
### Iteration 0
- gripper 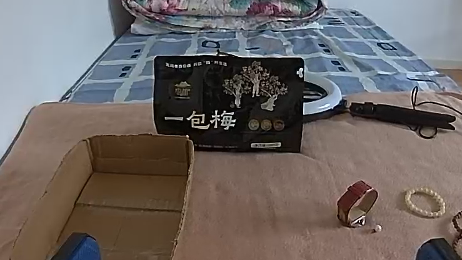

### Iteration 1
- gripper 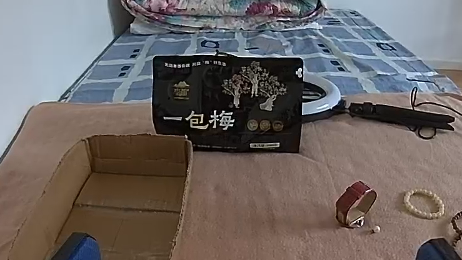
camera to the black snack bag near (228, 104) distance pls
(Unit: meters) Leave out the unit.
0.599
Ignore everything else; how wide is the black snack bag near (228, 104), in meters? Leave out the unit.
0.154
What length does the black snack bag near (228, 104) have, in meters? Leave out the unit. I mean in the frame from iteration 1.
0.236
